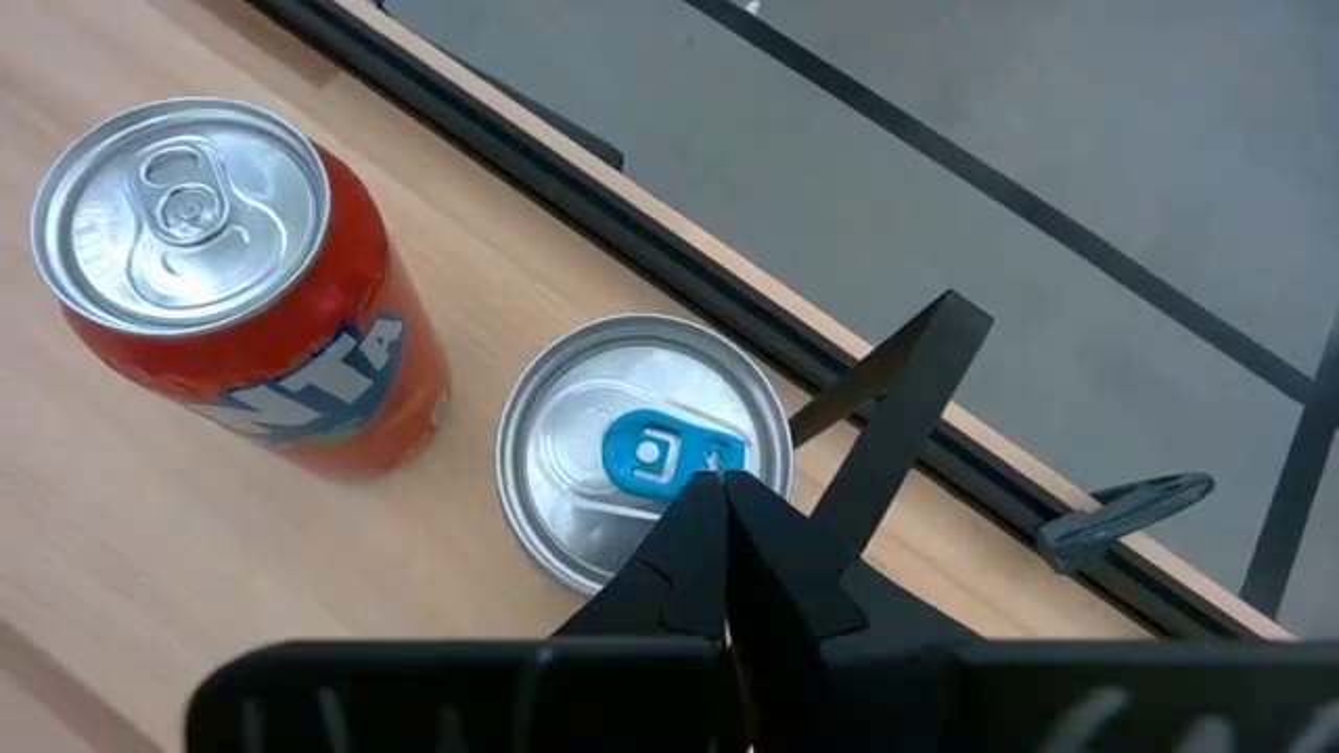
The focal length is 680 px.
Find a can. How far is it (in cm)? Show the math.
Position in the image: (220, 268)
Edge pixels: (189, 404), (317, 147)
Size in pixels = √((317 − 189)² + (404 − 147)²) = 287 px
Physical size ≈ 6.0 cm
Distance = focal length × physical size ÷ size in pixels = 680 × 6.0 ÷ 287 = 14.2 cm
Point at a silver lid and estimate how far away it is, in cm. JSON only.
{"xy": [183, 197], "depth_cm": 13.6}
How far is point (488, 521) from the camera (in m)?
0.240
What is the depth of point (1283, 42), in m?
1.847
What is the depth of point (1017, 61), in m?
1.651
